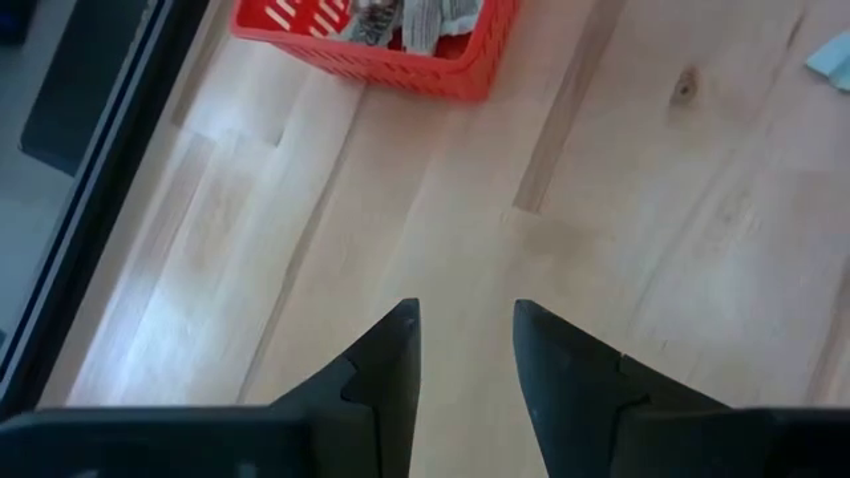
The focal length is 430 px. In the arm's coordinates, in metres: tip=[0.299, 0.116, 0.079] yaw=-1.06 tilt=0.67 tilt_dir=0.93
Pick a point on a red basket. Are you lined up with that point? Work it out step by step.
Red basket: pixel (465, 59)
Going straight down, the gripper lands at: (509, 332)
Offset right in the image ≈ -0.002 m
Offset up in the image ≈ 0.086 m
Image right, in the arm's axes = (cos(yaw), sin(yaw)) = (cos(-1.06), sin(-1.06)) = (0.489, -0.872)
Image up, in the arm's axes = (-sin(yaw), cos(yaw)) = (0.872, 0.489)
Move = offset right × image right + offset up × image up = -0.002 × (0.489, -0.872) + 0.086 × (0.872, 0.489) = (0.074, 0.044) m
New position = tip + move = (0.299, 0.116) + (0.074, 0.044) = (0.373, 0.160) m
Distance to move = √(0.074² + 0.044²) = 0.086 m
Lined up (within 0.02 m)? 0.086 ≥ 0.02, so no
